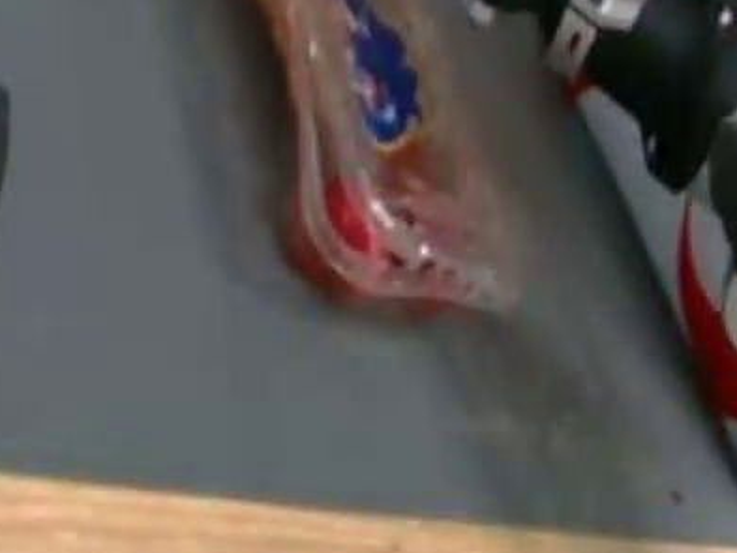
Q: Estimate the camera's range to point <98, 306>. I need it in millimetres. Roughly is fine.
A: 224 mm
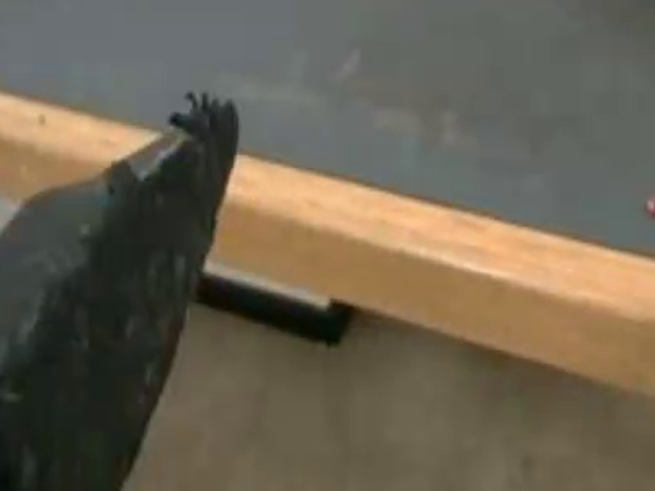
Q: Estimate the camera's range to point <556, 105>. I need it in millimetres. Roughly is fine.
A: 288 mm
